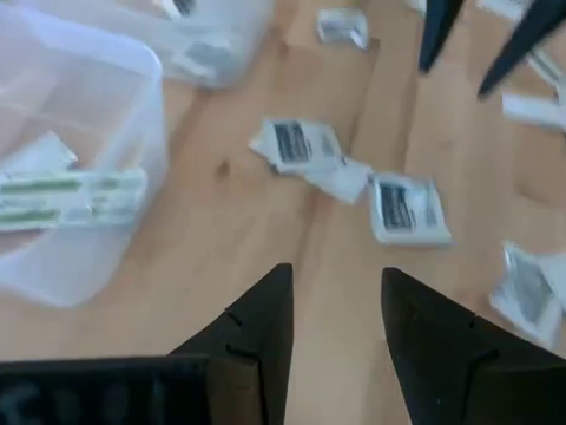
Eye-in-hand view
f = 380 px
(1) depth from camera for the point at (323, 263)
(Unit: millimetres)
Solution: Estimated at 244mm.
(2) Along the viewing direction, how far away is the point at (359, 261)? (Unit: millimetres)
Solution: Looks like 246mm.
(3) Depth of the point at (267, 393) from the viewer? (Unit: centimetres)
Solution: I'd say 6.8cm.
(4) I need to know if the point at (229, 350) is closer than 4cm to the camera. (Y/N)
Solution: N
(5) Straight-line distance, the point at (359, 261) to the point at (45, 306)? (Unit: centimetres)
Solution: About 18.5cm, straight-line.
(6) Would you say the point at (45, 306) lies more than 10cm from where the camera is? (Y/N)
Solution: Y
